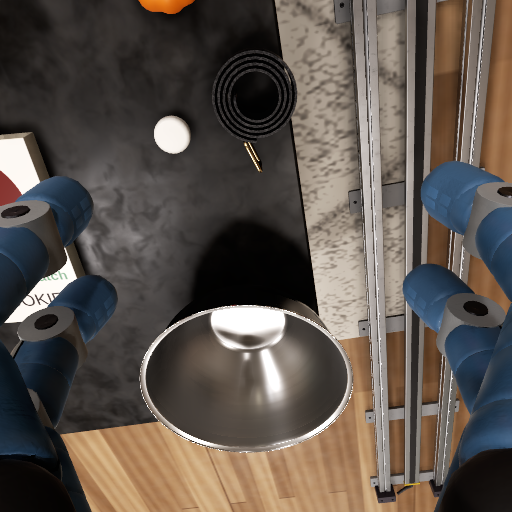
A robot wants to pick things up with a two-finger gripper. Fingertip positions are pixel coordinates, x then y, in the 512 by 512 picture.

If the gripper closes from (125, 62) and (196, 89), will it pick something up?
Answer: No

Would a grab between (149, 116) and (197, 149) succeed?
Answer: Yes

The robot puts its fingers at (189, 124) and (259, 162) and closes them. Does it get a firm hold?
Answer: No

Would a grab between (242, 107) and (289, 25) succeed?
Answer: No

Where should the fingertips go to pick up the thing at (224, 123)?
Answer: [[207, 89], [280, 132]]

